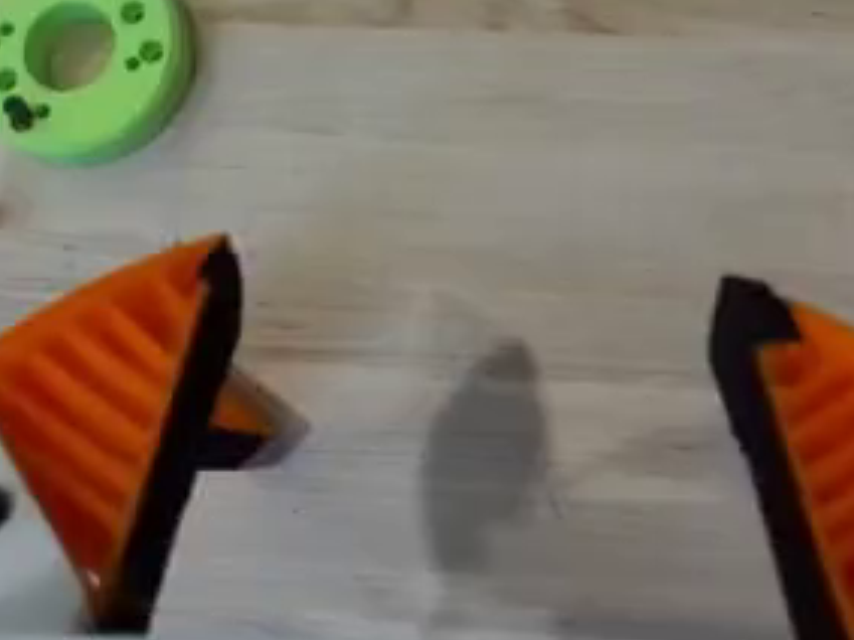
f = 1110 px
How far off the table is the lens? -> Approximately 0.412 m.
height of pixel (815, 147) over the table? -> Approximately 0.000 m.
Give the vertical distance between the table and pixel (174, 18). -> Approximately 0.017 m.
